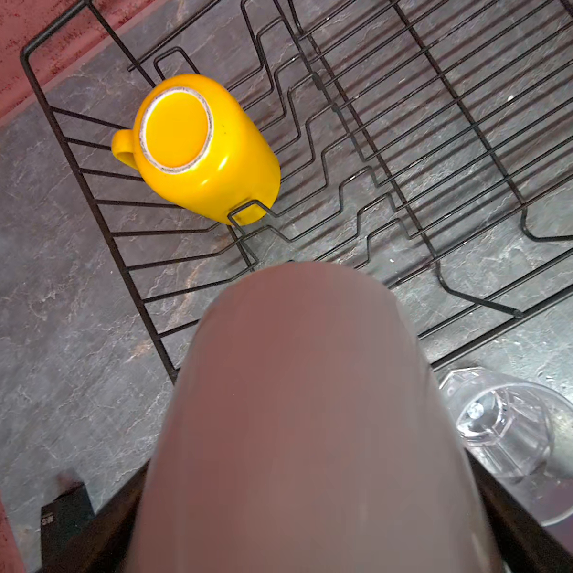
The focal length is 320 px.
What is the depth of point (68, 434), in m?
0.352
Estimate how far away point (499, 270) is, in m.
0.287
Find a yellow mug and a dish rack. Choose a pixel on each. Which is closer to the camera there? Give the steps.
Yellow mug: at (200, 153), depth ≈ 19.9 cm
Dish rack: at (458, 126), depth ≈ 29.5 cm
Compare the depths: 19.9 < 29.5
Closer: yellow mug
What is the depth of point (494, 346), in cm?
28.6
